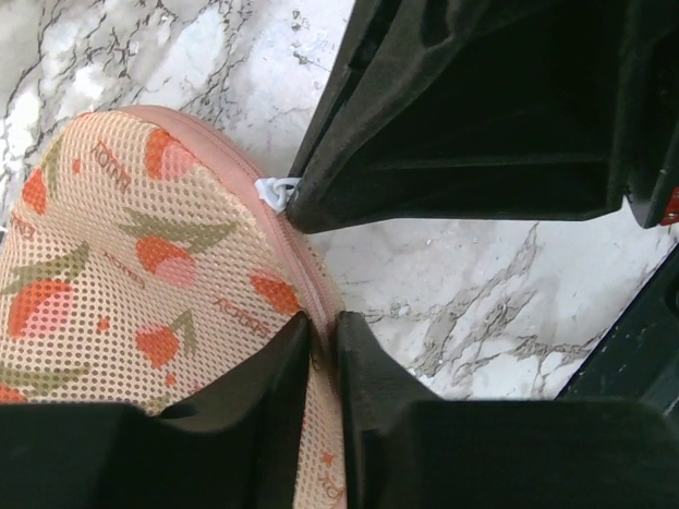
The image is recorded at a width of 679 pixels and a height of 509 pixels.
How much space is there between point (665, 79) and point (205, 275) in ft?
0.43

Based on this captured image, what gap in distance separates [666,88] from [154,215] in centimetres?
13.7

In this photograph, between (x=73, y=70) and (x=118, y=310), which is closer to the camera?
(x=118, y=310)

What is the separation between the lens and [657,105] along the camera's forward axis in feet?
0.22

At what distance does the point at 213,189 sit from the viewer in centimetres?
13.6

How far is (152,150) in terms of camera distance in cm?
14.4

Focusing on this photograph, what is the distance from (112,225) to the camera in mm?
165

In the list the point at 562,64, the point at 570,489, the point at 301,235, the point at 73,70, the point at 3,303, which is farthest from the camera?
the point at 73,70

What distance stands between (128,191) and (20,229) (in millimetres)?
73

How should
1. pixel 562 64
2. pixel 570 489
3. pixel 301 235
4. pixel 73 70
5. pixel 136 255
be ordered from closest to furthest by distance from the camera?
pixel 570 489 → pixel 562 64 → pixel 301 235 → pixel 136 255 → pixel 73 70

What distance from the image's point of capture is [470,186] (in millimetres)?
113

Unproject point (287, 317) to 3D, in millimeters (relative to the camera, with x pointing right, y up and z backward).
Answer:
(-16, -20, -146)

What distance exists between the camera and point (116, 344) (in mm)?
188

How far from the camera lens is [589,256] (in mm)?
287

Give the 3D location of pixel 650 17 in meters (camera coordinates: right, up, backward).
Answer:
(0.038, 0.029, -0.058)

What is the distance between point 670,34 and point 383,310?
0.723 feet

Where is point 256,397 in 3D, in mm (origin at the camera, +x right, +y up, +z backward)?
(-14, -24, -80)

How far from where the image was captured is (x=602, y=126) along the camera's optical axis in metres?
0.08

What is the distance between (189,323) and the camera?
6.85 inches

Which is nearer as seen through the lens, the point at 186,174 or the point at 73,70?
the point at 186,174

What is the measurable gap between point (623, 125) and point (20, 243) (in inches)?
8.31

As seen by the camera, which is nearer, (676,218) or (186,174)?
(676,218)

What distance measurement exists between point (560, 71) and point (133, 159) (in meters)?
0.12
